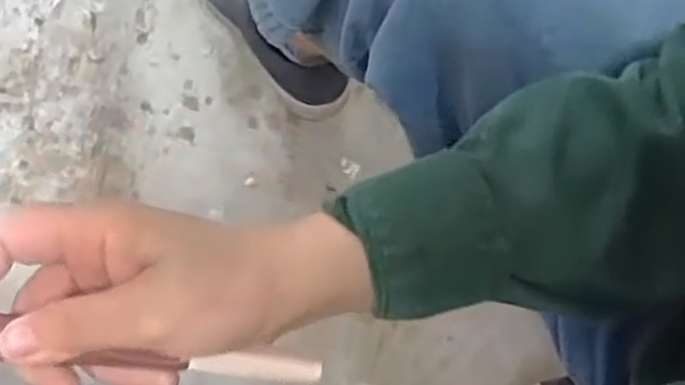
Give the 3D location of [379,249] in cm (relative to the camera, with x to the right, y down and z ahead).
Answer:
(1.4, 2.2, 31.1)

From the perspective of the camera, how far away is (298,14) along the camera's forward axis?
1.795ft

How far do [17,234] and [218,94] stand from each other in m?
0.55

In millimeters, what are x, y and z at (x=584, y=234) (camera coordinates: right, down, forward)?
(95, 17, 329)

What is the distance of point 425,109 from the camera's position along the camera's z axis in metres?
0.48

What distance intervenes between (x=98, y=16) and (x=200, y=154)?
0.679 feet

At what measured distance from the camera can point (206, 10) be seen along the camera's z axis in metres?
0.86

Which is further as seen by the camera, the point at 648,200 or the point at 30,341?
the point at 648,200

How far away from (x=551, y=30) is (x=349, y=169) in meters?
0.43

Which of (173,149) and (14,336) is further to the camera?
(173,149)

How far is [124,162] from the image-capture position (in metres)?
0.79

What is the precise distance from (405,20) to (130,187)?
0.44 metres

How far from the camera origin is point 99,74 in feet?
2.71

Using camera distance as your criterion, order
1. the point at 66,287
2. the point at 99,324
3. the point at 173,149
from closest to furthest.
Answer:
the point at 99,324 → the point at 66,287 → the point at 173,149

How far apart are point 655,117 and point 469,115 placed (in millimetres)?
138

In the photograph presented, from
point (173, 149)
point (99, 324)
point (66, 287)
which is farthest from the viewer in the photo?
point (173, 149)

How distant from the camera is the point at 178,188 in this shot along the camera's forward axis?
790mm

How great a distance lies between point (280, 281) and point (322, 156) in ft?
1.74

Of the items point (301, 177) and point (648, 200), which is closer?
point (648, 200)

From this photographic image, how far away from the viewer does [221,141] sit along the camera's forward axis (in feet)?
2.67

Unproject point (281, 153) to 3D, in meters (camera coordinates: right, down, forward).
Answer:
(-0.065, -0.041, 0.822)

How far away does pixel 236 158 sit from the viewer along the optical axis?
813 mm

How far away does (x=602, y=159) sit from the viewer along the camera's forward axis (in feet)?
1.07
